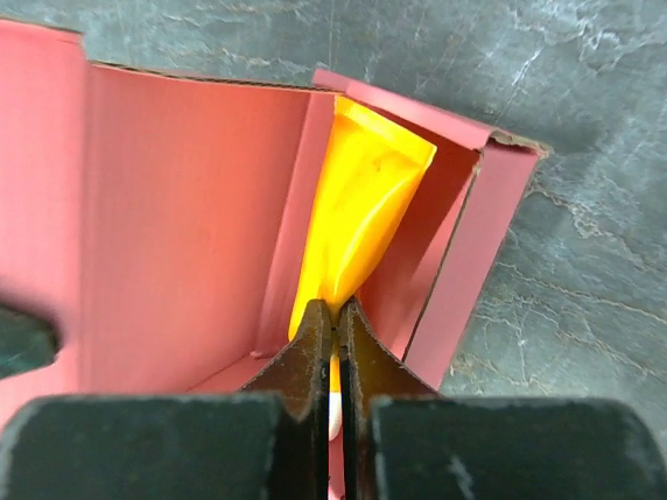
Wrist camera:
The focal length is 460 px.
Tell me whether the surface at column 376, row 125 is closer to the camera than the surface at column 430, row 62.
Yes.

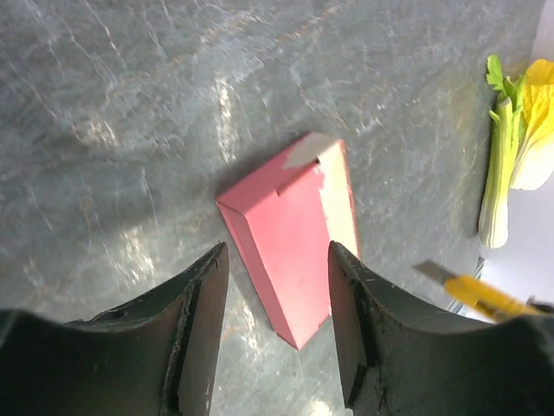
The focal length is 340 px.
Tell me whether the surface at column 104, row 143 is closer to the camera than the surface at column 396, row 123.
Yes.

